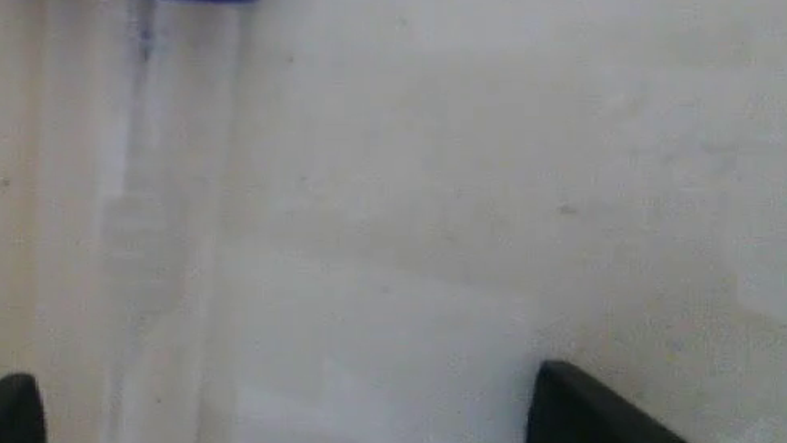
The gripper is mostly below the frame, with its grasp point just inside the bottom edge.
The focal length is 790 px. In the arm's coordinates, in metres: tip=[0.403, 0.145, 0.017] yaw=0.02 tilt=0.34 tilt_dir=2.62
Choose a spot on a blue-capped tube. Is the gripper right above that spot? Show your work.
Blue-capped tube: pixel (126, 279)
Where the gripper would land: (322, 370)
Gap right in the image ≈ -0.036 m
Gap up in the image ≈ 0.015 m
Image right, in the arm's axes = (cos(yaw), sin(yaw)) = (cos(0.02), sin(0.02)) = (1.000, 0.020)
Image up, in the arm's axes = (-sin(yaw), cos(yaw)) = (-0.020, 1.000)
Move = gap right × image right + gap up × image up = -0.036 × (1.000, 0.020) + 0.015 × (-0.020, 1.000) = (-0.036, 0.014) m
Target = tip + move = (0.403, 0.145) + (-0.036, 0.014) = (0.367, 0.159) m
Length of the move = √((-0.036)² + 0.014²) = 0.039 m
Lined up (within 0.02 m)? 0.039 ≥ 0.02, so no
